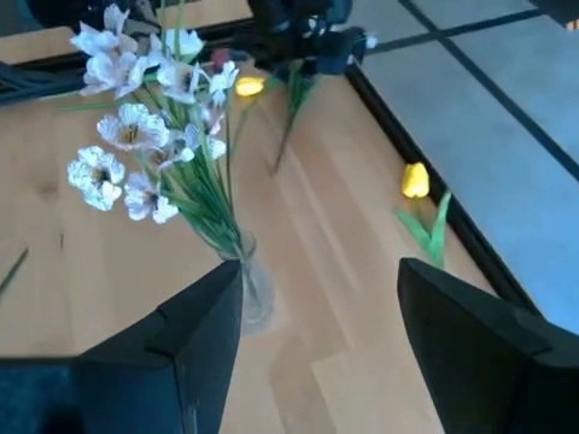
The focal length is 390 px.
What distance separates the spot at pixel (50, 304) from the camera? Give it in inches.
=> Depth: 17.8 in.
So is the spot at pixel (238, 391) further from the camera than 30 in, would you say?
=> no
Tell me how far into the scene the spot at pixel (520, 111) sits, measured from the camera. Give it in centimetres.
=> The camera is 188.1 cm from the spot at pixel (520, 111).
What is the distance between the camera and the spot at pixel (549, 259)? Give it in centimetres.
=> I'd say 146.4 cm.
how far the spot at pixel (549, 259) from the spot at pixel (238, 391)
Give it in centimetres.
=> About 146.0 cm.
